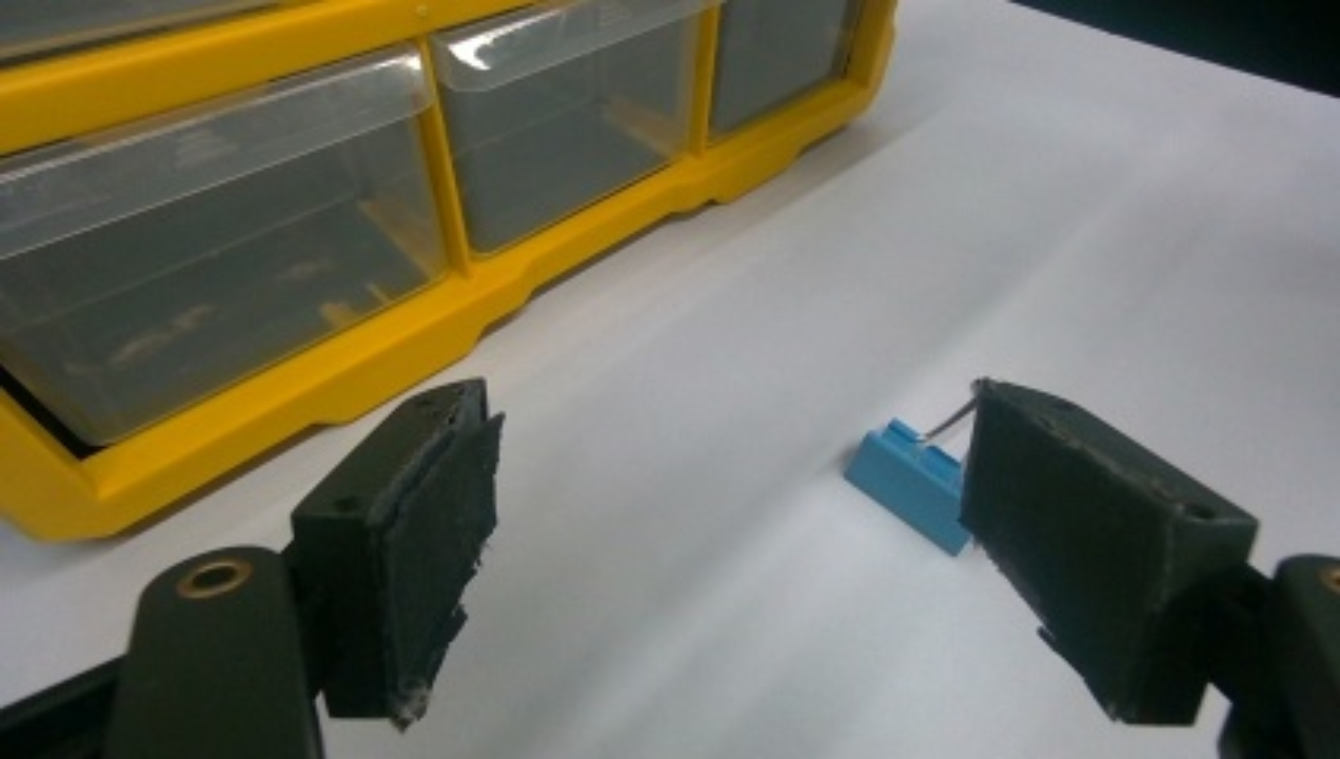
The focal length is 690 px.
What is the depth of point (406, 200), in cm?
20.9
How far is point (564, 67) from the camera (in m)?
0.22
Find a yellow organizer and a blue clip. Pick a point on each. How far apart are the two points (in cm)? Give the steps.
Yellow organizer: at (308, 178), depth ≈ 18.3 cm
Blue clip: at (905, 472), depth ≈ 20.7 cm
Offset across the image ≈ 18.8 cm
Depth offset = 20.7 - 18.3 = 2.4 cm
Straight-line distance = √(offset across the image² + depth offset²) = √(18.8² + 2.4²) = 19.0 cm
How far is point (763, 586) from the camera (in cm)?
19.7
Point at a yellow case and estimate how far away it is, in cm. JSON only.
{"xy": [71, 498], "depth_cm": 17.3}
